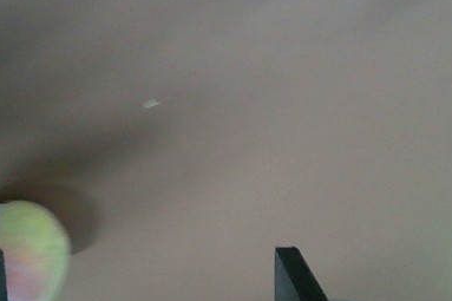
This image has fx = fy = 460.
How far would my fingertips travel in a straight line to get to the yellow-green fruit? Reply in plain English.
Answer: Straight-line range from the fingertips to the yellow-green fruit: 15.8 centimeters.
